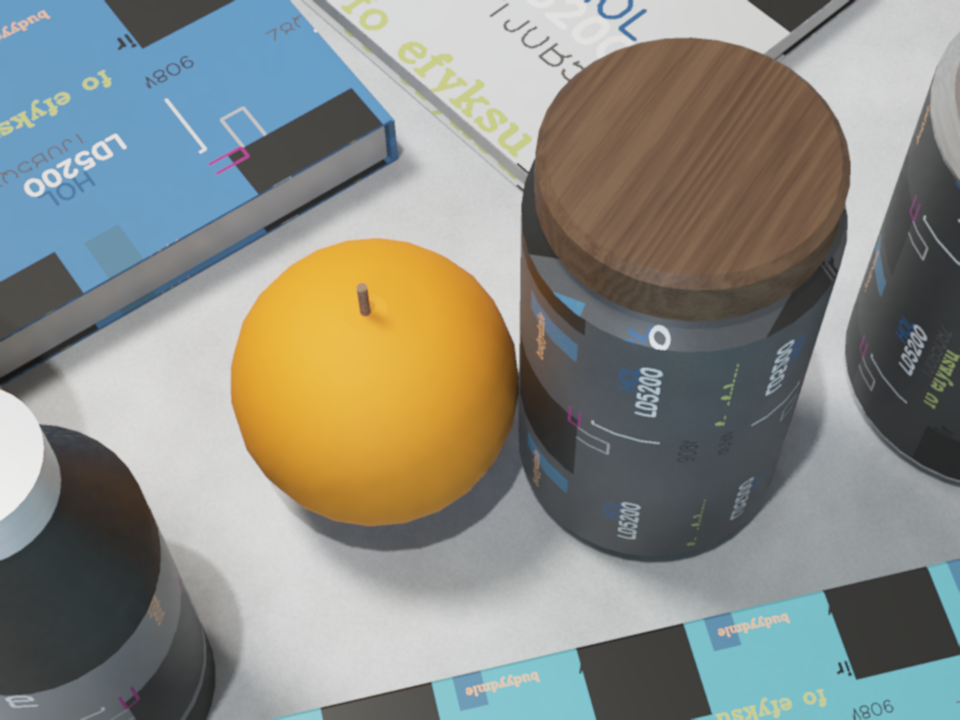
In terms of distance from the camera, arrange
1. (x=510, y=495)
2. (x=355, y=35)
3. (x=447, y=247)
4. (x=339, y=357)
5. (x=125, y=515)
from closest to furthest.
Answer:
(x=125, y=515) < (x=339, y=357) < (x=510, y=495) < (x=447, y=247) < (x=355, y=35)

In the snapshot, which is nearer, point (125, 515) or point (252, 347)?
point (125, 515)

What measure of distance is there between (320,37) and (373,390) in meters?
0.148

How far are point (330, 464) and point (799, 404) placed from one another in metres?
0.133

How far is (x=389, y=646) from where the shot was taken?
0.397 meters

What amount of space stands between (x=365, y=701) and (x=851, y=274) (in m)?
0.195

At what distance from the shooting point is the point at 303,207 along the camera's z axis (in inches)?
18.16

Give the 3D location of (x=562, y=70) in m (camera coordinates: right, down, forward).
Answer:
(0.024, -0.084, 0.472)

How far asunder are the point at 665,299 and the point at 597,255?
15 millimetres

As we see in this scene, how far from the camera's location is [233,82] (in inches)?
18.16

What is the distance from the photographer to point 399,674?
393 mm

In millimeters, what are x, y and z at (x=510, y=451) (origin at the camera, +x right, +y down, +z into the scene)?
(8, 24, 423)

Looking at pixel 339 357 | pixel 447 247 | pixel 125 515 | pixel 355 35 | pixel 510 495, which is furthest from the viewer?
pixel 355 35

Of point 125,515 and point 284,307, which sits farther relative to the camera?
point 284,307

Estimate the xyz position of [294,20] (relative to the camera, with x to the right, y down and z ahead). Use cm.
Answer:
(-5.4, -9.8, 47.3)

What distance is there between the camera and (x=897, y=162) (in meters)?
0.467

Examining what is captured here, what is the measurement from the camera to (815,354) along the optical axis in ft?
1.431

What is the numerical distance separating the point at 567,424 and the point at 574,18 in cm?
16.7

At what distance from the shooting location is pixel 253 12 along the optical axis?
474mm

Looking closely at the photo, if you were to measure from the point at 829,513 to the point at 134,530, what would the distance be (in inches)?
7.19

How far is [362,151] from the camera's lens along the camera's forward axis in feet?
1.510

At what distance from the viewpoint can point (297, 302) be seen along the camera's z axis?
1.228 ft

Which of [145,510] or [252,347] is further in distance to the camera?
[252,347]
